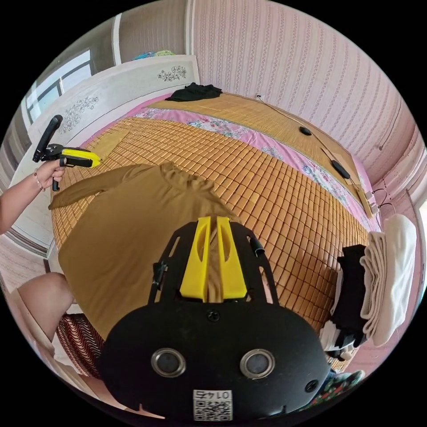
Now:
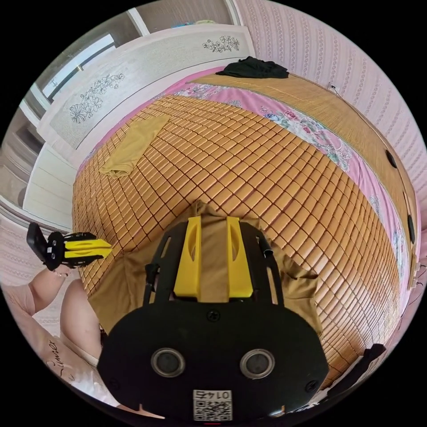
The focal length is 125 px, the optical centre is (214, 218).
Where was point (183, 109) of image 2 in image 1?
[138, 125]
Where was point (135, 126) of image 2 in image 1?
[104, 138]
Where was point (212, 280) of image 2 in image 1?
[144, 198]
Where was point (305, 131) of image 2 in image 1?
[212, 128]
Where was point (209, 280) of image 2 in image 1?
[143, 199]
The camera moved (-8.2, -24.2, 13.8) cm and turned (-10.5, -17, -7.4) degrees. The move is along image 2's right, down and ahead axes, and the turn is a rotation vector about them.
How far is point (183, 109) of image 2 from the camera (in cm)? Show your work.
Match in image 1: (138, 125)
Lens distortion: too large to triangulate
Depth by eye ~ 38.3 cm
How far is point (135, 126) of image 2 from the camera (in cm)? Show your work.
Match in image 1: (104, 138)
Lens distortion: too large to triangulate
Depth by eye ~ 41.3 cm
